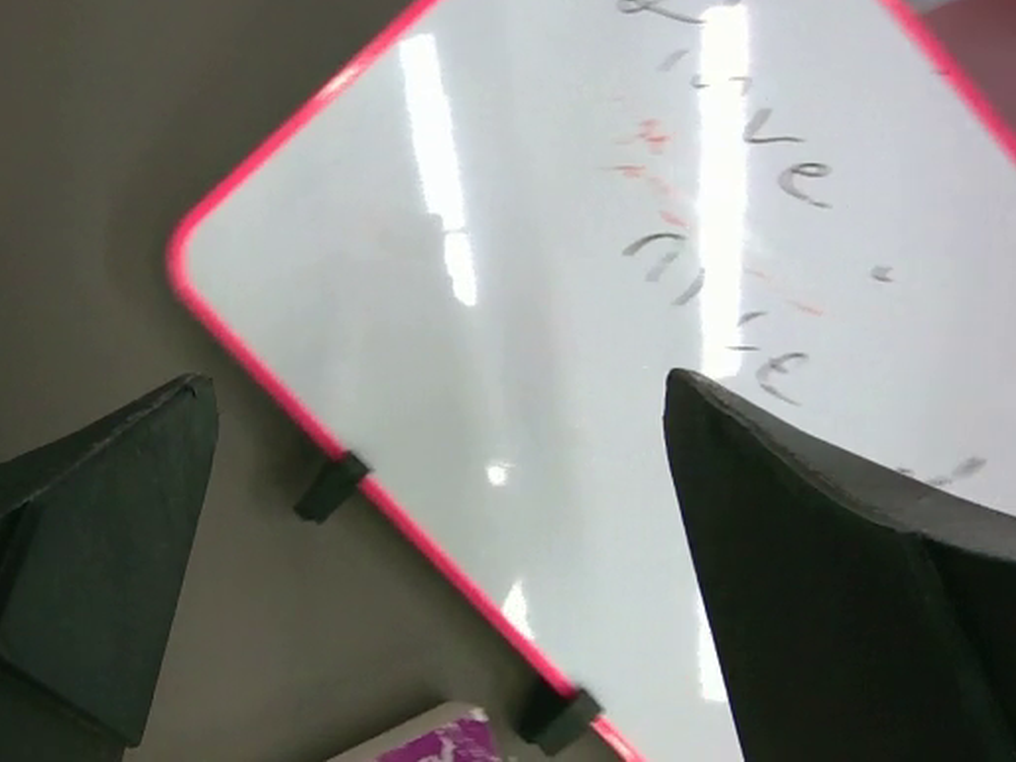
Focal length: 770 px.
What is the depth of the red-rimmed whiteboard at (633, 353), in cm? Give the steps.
Actual size ≈ 29.8 cm
Edges: (420, 547), (952, 64)
Size in the image = √((952 - 420)² + (547 - 64)²) = 719 px
Depth = focal length × actual size / size in the image = 770 × 29.8 / 719 = 31.9 cm
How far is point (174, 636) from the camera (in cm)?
29.2
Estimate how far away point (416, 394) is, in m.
0.317
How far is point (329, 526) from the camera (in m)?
0.334
